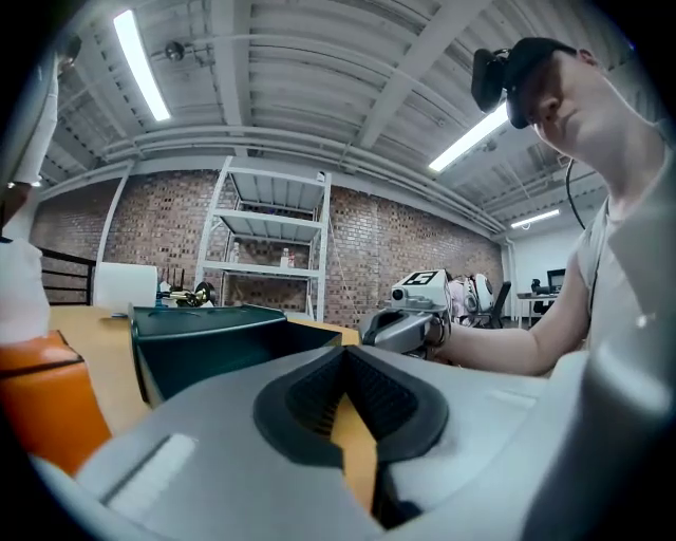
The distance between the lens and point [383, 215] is 7.4 feet.
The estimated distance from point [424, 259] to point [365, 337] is 8.5 feet.
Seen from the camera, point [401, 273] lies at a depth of 7.2 feet.
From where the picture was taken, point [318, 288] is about 4.0 feet away.
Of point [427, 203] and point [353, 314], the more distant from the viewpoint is point [427, 203].
